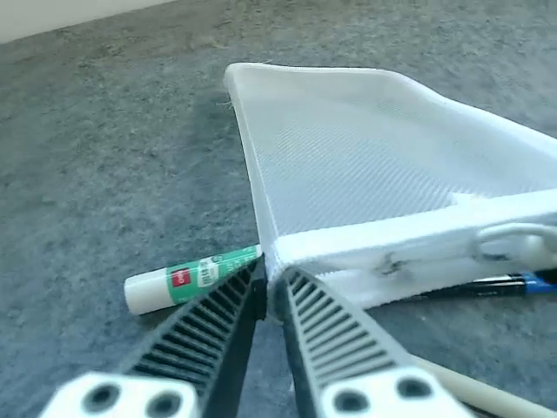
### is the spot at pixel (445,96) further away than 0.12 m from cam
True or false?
true

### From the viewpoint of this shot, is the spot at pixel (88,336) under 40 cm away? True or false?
true

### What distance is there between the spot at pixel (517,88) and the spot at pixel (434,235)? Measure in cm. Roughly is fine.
25 cm

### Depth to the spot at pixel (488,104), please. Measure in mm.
294 mm

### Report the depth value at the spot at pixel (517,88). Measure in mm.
304 mm

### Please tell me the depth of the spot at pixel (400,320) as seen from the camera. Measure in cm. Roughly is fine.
20 cm

